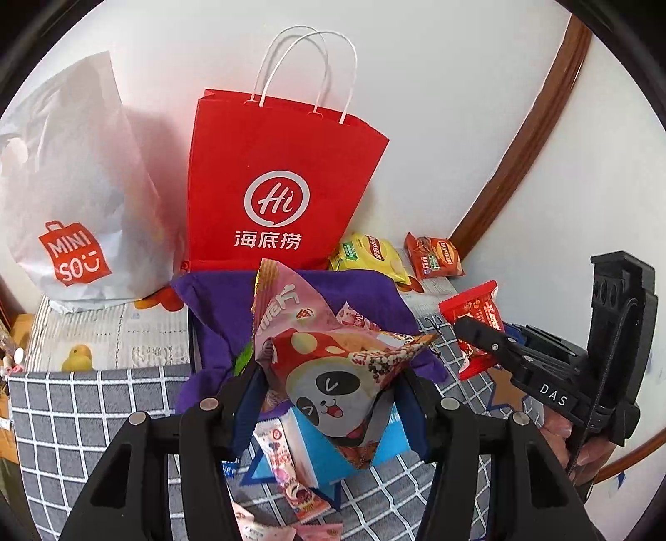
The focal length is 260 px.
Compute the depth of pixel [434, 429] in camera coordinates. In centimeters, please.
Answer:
6.5
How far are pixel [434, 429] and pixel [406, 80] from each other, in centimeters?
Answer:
45.7
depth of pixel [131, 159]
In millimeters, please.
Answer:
188
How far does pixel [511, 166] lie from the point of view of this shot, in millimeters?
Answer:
482
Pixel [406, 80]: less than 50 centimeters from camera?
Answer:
yes
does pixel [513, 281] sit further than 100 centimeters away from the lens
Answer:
no
